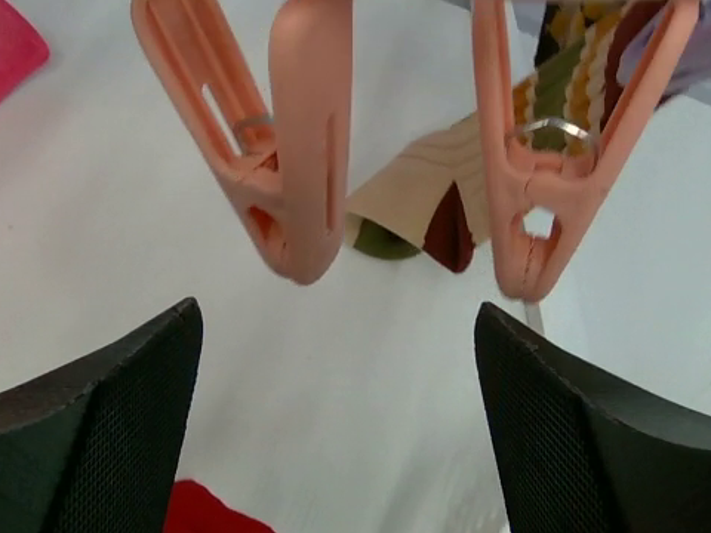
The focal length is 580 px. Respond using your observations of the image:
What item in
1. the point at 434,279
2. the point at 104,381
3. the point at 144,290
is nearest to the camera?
the point at 104,381

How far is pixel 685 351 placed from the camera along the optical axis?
1.349ft

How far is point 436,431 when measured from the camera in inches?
14.52

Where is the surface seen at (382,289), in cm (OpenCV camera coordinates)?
(1.9, 1.5, 39.9)

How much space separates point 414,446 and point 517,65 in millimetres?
303

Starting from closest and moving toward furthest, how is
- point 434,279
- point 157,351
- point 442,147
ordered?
point 157,351 < point 442,147 < point 434,279

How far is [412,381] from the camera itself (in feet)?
1.243

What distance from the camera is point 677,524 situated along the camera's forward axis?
0.061 meters

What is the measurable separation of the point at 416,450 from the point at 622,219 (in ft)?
0.783

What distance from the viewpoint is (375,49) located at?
1.555 ft

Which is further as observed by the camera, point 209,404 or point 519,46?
point 519,46

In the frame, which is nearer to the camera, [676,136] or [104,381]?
[104,381]

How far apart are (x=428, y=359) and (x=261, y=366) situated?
4.30 inches

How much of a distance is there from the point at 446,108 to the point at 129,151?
0.803 ft

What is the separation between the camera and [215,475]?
0.343 m

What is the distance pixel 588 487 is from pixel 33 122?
0.445 m

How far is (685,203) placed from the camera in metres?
0.458

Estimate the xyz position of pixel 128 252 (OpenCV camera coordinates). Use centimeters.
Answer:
(-15.2, -1.0, 38.5)

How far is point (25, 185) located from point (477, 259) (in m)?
0.320

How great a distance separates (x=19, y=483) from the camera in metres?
0.068

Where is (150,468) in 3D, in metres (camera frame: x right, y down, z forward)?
(-0.040, 0.039, 0.112)

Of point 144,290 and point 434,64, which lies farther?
point 434,64

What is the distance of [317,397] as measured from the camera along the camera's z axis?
14.46 inches
